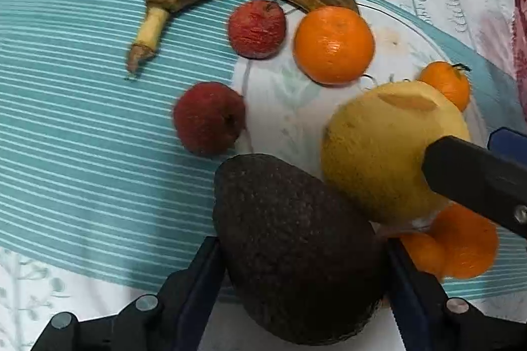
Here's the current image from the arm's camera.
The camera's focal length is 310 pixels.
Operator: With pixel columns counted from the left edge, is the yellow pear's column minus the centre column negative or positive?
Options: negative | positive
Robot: positive
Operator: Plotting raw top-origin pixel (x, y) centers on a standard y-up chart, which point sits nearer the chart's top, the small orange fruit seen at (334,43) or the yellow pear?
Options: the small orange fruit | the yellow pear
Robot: the yellow pear
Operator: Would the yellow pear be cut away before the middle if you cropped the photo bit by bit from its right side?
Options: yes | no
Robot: yes
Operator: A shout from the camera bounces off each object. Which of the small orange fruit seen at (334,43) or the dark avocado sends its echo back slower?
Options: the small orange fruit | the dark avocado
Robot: the small orange fruit
